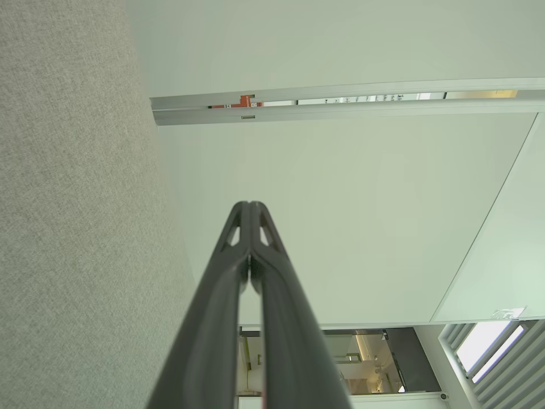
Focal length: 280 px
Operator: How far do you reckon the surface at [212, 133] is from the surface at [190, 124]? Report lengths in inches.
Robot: 2.5 inches
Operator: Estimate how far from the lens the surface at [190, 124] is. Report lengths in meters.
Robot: 0.720 meters
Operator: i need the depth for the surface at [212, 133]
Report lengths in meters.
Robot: 0.737 meters
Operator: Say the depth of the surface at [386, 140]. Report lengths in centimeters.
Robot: 77.4 centimeters
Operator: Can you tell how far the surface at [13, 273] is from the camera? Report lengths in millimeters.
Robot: 146 millimeters
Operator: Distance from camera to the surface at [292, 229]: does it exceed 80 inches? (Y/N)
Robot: N
